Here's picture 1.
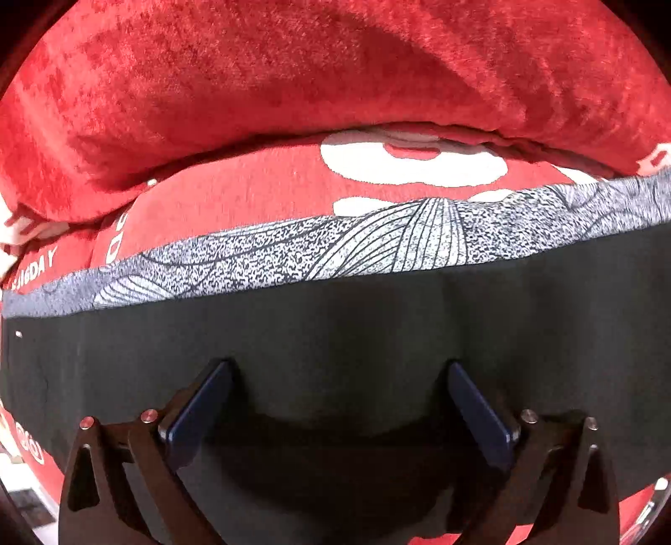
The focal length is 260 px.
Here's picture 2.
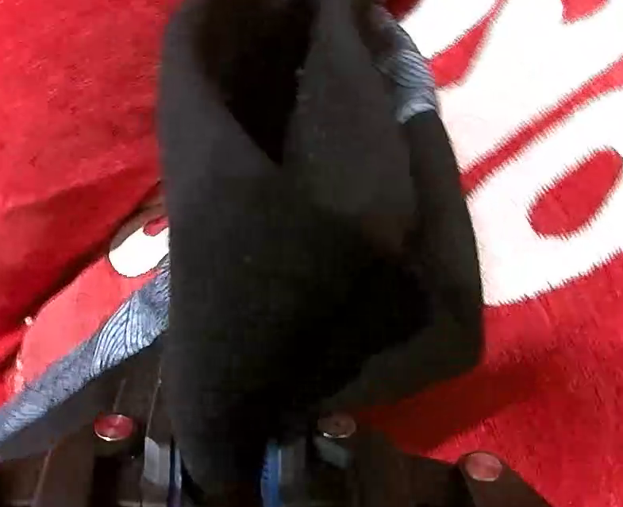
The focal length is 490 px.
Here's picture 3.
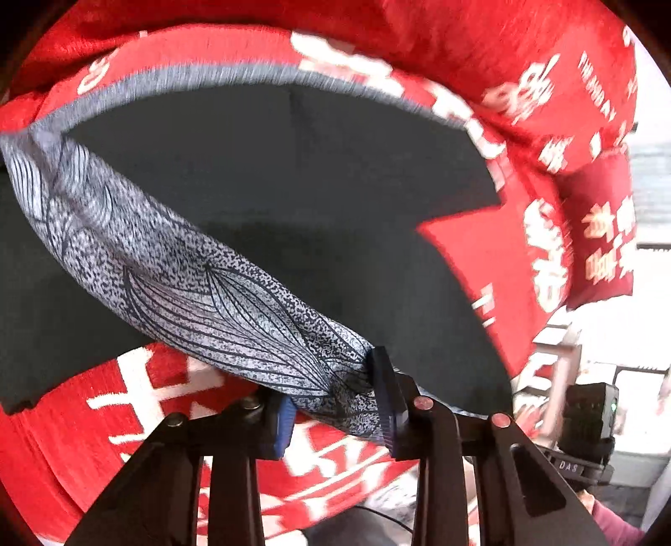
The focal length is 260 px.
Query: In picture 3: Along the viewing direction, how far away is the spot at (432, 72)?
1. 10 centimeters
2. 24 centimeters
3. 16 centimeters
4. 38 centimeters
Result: 2
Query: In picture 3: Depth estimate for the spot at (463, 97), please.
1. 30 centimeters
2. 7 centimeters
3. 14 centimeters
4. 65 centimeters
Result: 1
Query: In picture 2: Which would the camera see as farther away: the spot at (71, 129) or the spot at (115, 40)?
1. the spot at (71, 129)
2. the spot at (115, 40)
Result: 1
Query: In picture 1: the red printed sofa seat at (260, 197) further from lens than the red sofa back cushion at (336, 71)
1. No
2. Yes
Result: 2
